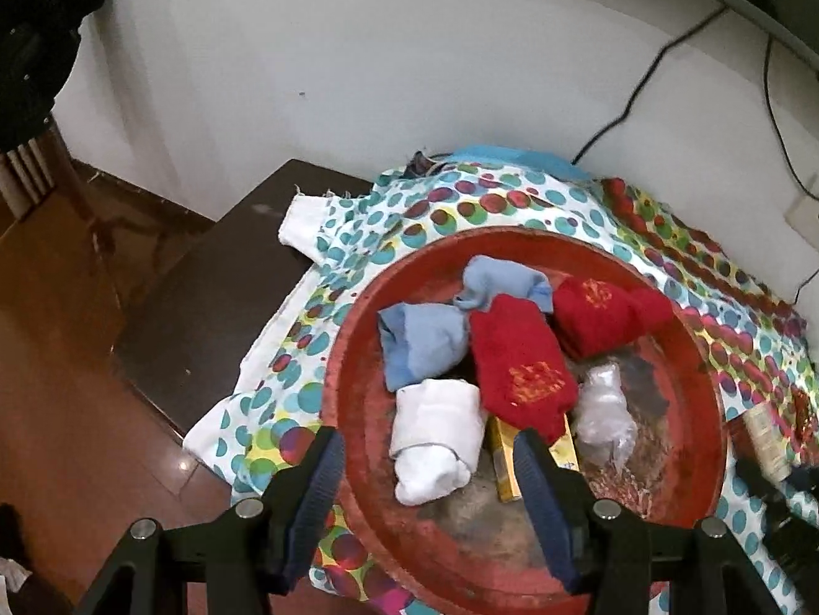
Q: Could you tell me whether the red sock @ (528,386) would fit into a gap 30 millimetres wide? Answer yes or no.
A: No
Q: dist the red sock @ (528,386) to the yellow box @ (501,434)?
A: 49 millimetres
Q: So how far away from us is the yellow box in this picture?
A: 242 millimetres
